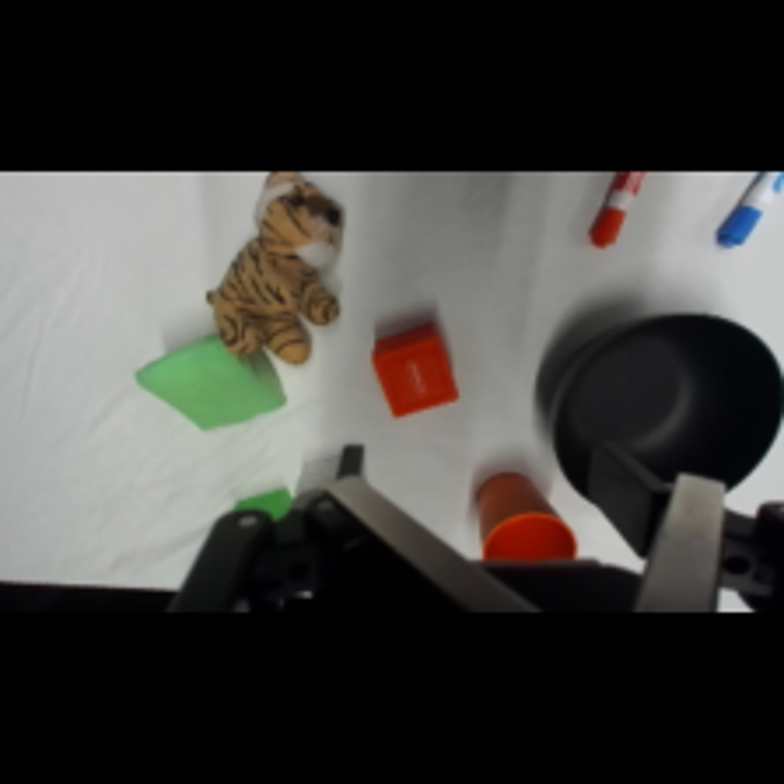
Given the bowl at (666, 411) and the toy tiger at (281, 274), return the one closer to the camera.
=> toy tiger
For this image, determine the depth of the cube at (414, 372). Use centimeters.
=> 33.8
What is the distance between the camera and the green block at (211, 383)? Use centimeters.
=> 34.7
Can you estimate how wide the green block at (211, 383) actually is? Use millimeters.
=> 91
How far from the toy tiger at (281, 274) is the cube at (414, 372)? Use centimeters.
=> 12.4
